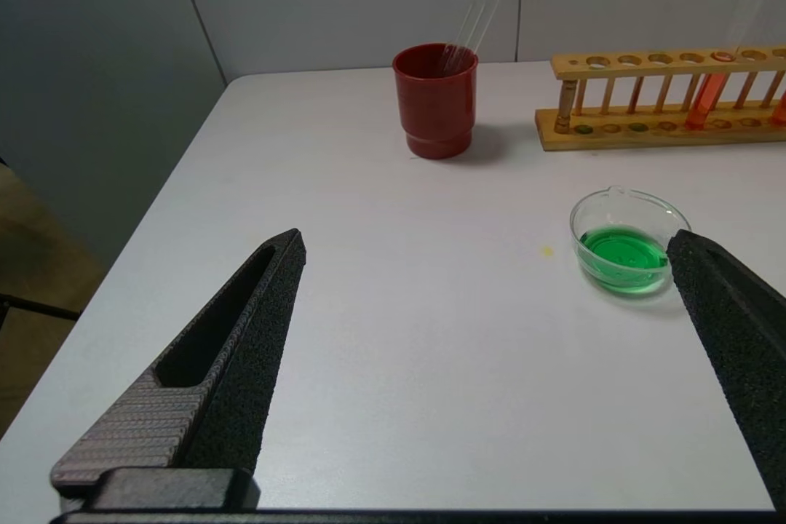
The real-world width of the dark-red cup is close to 7 centimeters.
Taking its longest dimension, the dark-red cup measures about 11 centimeters.
